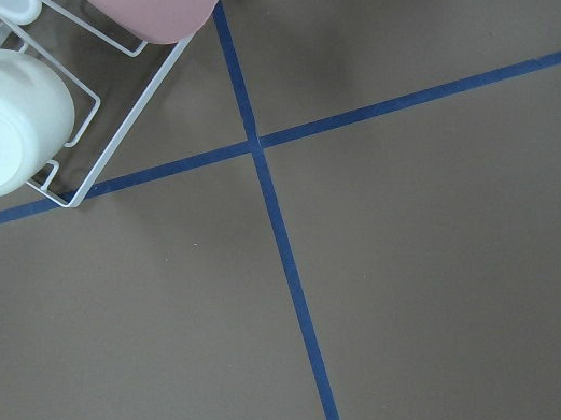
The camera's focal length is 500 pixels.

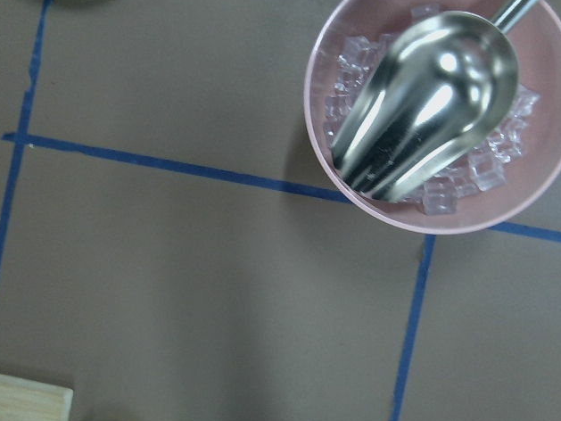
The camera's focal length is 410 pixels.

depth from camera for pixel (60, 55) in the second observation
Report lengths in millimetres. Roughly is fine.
394 mm

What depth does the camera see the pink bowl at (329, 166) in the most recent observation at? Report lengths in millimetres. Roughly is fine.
307 mm

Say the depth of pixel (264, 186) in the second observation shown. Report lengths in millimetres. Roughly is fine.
394 mm

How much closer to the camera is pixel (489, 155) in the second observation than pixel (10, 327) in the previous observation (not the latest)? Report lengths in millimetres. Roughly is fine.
61 mm

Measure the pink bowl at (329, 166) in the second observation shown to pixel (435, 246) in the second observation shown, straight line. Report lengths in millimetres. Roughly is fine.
155 mm

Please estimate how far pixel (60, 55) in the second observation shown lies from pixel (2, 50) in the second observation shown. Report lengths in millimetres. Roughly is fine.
57 mm

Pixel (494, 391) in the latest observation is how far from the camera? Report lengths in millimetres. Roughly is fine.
394 mm

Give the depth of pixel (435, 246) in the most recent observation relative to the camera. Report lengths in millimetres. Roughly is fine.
393 mm

